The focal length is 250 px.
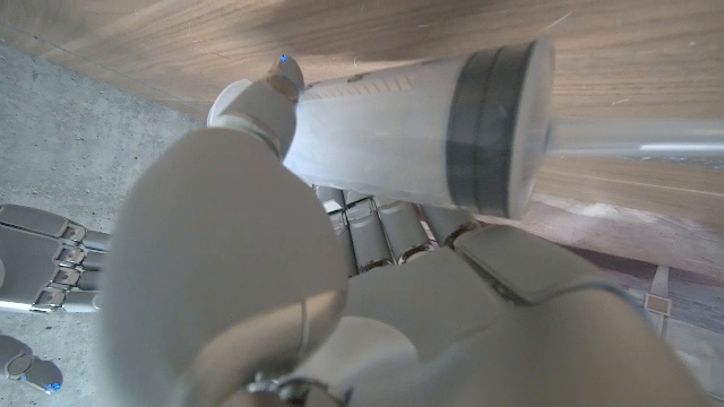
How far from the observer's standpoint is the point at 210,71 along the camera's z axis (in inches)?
12.82

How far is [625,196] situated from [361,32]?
428mm

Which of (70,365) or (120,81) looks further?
(70,365)

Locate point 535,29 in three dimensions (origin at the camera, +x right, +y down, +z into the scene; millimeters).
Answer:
(90, -83, 128)

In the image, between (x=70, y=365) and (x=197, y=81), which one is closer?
(x=197, y=81)

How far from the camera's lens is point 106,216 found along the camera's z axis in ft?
2.290

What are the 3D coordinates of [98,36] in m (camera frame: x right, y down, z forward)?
(-0.323, -0.199, 0.319)

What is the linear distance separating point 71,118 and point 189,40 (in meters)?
0.633

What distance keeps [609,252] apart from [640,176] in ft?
0.781

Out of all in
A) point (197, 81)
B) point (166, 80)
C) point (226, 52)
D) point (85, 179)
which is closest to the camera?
point (226, 52)

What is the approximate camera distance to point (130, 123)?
70.0cm

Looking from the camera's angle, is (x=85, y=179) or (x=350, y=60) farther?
(x=85, y=179)

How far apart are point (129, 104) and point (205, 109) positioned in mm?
284

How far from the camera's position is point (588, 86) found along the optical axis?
157 mm

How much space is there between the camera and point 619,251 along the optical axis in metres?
0.438

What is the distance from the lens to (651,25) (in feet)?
0.358

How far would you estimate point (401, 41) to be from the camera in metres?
0.164

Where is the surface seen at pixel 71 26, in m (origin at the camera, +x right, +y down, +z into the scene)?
(-0.346, -0.204, 0.309)

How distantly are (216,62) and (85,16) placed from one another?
130mm

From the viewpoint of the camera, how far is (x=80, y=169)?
2.099 feet

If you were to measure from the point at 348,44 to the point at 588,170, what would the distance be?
0.307m

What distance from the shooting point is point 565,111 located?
192 millimetres

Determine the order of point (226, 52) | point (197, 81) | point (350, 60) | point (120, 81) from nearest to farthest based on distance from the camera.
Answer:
1. point (350, 60)
2. point (226, 52)
3. point (197, 81)
4. point (120, 81)
